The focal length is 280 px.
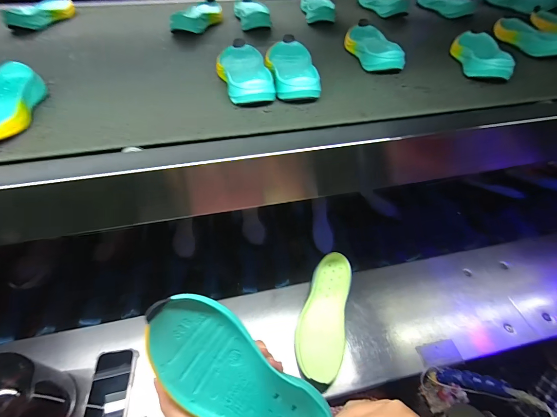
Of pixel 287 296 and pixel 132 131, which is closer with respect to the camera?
pixel 132 131

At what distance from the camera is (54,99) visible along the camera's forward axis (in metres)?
0.447

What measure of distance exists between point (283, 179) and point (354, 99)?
0.349 m

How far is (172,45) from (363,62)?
1.368 ft

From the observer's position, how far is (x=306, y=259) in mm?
791

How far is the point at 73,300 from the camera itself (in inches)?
27.43

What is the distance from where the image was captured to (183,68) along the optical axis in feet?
1.774

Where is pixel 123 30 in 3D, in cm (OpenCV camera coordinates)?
(-36.7, -42.3, 66.8)

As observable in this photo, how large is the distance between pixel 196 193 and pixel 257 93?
1.325 feet

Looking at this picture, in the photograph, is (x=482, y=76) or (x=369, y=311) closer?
(x=482, y=76)

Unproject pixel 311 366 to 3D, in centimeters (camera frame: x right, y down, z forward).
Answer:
(6.5, 30.6, 54.4)

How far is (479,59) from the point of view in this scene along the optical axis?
1.673ft

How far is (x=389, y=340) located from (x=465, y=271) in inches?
11.61

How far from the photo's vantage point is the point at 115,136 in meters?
0.390

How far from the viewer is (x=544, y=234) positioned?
2.597ft

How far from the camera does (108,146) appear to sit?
374mm

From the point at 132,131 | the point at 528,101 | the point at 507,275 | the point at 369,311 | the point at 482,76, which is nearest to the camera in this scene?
the point at 132,131

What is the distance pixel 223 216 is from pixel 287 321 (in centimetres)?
39.0

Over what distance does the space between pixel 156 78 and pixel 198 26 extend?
0.251 metres

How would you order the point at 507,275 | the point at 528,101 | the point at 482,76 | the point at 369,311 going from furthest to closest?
the point at 507,275 > the point at 369,311 > the point at 482,76 > the point at 528,101

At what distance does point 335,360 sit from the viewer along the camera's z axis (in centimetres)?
55.4

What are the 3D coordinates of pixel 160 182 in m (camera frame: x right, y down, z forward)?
(-0.295, -0.064, 0.707)

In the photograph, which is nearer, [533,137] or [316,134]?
[316,134]
